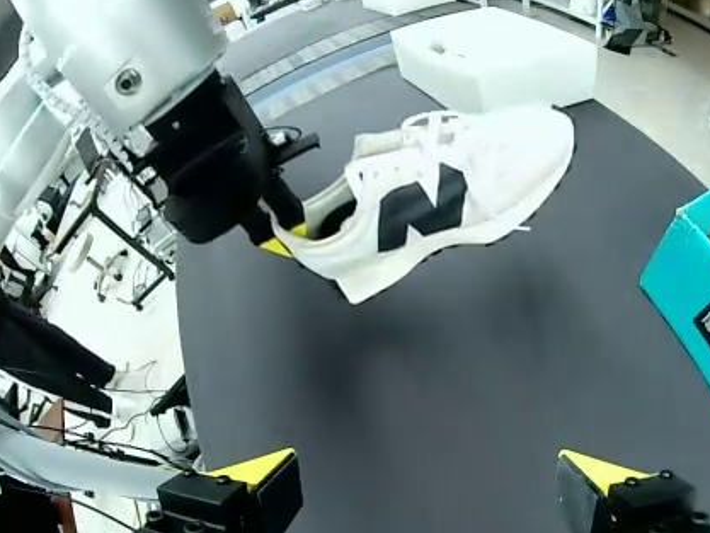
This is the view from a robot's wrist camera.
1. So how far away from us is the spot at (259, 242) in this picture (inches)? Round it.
13 inches
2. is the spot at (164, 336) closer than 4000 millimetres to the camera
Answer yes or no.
yes
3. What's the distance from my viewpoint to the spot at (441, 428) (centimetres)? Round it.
37 centimetres
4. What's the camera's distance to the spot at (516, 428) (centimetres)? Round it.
34 centimetres
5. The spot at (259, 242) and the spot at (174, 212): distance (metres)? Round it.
0.13 metres
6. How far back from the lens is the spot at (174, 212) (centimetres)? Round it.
21 centimetres
